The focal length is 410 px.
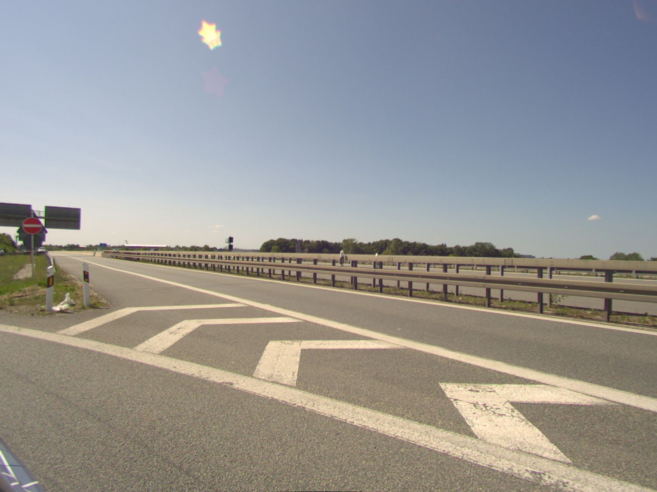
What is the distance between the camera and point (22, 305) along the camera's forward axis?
1045cm

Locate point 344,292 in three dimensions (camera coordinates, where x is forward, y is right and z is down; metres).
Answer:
(13.07, 0.51, 1.43)

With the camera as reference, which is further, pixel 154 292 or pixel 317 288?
pixel 317 288

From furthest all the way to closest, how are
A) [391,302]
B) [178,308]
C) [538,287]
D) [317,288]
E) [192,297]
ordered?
[317,288], [192,297], [391,302], [178,308], [538,287]

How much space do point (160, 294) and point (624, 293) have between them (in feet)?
37.8

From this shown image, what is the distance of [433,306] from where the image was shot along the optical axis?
32.0 feet

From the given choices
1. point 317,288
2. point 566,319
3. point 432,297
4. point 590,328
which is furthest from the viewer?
point 317,288

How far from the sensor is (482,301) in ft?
38.2

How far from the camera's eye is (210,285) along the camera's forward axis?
49.9 feet

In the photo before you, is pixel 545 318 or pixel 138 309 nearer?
pixel 545 318

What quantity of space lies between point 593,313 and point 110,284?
15690 mm

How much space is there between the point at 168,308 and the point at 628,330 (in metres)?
9.17

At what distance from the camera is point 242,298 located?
1114cm

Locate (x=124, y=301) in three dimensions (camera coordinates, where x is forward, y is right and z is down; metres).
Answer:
(10.89, -5.46, 1.44)

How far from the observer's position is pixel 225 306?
382 inches

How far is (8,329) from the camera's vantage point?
24.8 feet

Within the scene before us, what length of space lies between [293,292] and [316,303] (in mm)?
2946

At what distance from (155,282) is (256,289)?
5.81m

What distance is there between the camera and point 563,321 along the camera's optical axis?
25.6 ft

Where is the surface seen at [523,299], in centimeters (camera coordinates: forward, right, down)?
(1271, 601, 161)

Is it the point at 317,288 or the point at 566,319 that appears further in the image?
the point at 317,288

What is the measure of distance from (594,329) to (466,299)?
489 cm

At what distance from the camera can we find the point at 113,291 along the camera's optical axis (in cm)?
1320
